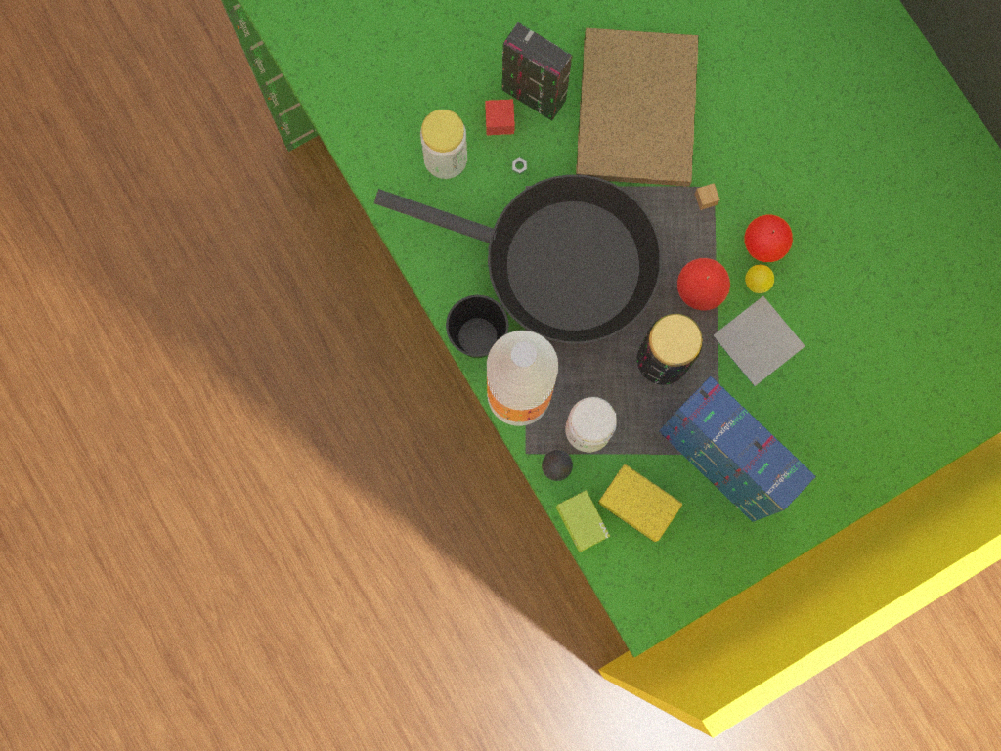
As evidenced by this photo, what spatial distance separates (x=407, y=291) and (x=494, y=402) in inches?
44.58

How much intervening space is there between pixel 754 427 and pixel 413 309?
1.32 m

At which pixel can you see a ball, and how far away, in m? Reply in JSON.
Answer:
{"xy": [557, 465], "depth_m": 1.958}

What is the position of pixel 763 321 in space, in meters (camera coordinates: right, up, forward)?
(0.368, 0.076, 2.033)

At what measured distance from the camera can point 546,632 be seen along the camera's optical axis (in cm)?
289.3

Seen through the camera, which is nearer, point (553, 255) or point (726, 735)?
point (553, 255)

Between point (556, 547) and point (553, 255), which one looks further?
point (556, 547)

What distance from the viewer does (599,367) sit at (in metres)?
2.02

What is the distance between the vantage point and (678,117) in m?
2.06

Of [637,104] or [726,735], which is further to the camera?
[726,735]

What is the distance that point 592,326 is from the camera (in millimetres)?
2030

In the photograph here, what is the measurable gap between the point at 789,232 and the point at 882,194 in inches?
6.64

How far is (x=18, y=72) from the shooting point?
3.08 metres

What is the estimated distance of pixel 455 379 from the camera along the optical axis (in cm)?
297.5

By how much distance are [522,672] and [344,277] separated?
0.88 meters

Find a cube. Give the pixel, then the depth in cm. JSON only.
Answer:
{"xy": [707, 197], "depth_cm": 203.9}

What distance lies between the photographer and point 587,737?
286.0 cm

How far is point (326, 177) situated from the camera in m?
3.04

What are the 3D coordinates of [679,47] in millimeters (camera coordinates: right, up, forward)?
(256, 468, 2077)
